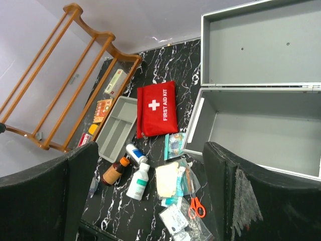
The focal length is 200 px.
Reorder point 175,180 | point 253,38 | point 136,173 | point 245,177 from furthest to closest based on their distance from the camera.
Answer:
point 136,173, point 175,180, point 253,38, point 245,177

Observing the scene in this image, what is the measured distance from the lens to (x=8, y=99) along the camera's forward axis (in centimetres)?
67.5

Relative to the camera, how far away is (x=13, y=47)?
73.5 centimetres

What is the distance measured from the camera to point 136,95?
77.1cm

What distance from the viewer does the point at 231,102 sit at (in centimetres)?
47.4

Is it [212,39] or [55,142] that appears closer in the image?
[212,39]

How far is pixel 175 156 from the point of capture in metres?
0.554

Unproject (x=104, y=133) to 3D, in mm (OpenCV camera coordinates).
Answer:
(-217, 44, 754)

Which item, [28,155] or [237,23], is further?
[28,155]

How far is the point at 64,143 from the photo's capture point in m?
0.855

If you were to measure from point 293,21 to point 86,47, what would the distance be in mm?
741

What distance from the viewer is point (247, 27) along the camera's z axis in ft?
1.385

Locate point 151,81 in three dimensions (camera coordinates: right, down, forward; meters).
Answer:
(-0.037, -0.159, 0.761)

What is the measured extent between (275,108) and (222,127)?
134 millimetres

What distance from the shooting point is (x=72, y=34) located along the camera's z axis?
2.908 feet

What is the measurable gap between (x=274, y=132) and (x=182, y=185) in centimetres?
25.3
